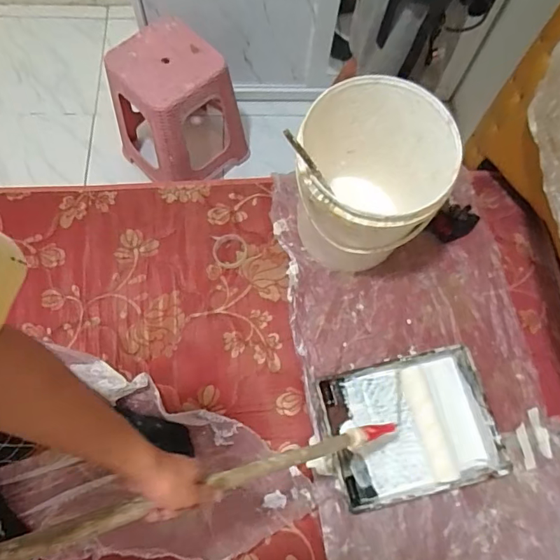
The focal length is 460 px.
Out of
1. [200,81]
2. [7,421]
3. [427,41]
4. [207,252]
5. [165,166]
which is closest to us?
[7,421]

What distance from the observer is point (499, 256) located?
1.146 metres

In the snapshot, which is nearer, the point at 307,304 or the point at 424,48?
the point at 424,48

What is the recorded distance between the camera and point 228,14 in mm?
1486

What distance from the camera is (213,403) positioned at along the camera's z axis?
106.5 cm

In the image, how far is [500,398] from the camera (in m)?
1.038

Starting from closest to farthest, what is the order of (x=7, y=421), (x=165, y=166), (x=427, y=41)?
(x=7, y=421) < (x=427, y=41) < (x=165, y=166)

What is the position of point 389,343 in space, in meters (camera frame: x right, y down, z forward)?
(0.257, 0.149, 1.076)

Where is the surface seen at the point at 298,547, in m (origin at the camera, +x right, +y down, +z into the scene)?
(0.038, 0.548, 0.943)

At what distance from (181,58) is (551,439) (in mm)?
1338

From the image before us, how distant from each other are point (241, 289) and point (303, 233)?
209 mm

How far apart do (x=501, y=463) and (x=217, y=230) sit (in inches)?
32.54

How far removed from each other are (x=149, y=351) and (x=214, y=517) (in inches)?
15.44

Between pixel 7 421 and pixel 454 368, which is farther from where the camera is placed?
pixel 454 368

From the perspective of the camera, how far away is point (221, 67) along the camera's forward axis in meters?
1.272

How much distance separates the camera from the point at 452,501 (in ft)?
3.191

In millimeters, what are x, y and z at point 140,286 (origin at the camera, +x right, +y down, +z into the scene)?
(-341, 15, 1123)

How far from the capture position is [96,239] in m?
1.139

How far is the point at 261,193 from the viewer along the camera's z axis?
118.5 centimetres

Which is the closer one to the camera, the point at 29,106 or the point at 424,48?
the point at 424,48

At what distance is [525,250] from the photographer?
116.7cm

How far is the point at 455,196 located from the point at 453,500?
0.725 m

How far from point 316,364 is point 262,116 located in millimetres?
1096
